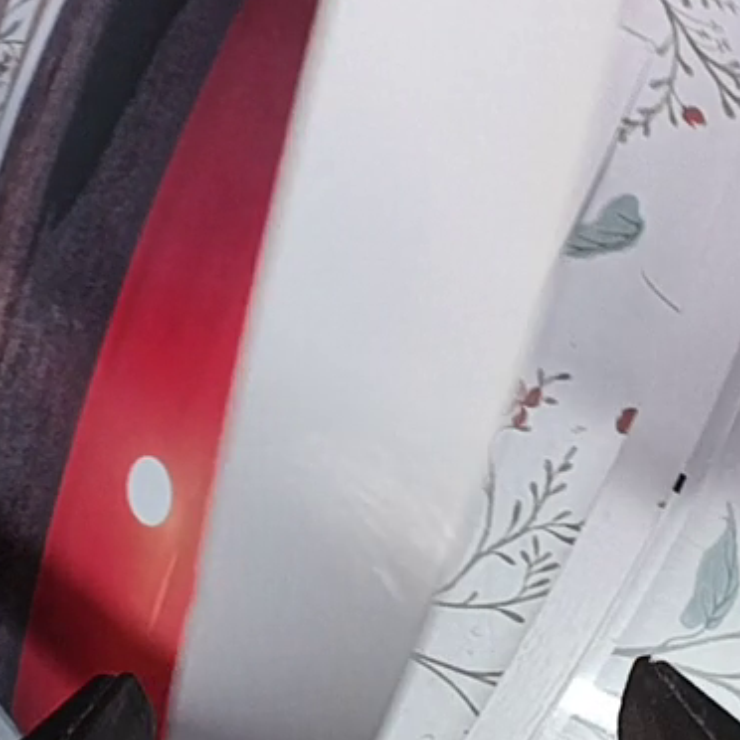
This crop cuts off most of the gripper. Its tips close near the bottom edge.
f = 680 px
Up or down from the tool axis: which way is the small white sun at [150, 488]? Down.
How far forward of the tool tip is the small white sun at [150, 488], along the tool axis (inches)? 5.3 in.
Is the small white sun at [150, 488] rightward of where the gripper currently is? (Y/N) N.
